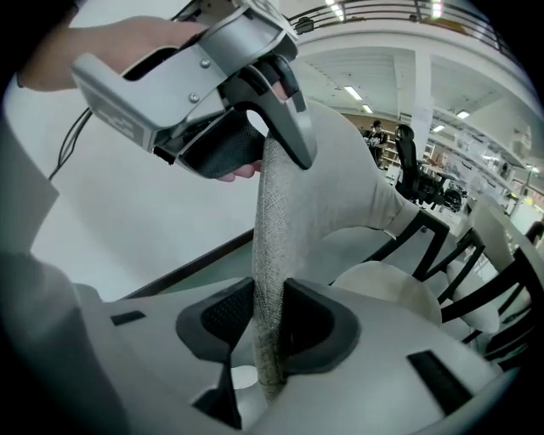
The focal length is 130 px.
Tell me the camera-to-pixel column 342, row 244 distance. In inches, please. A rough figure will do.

38 inches

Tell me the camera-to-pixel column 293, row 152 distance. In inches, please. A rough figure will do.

5 inches

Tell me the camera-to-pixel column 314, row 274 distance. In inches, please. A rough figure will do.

30 inches

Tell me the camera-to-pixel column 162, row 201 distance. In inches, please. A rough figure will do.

19 inches

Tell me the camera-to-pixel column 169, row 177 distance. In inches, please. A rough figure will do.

19 inches

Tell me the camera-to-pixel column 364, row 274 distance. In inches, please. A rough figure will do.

12 inches

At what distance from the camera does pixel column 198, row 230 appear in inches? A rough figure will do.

27 inches

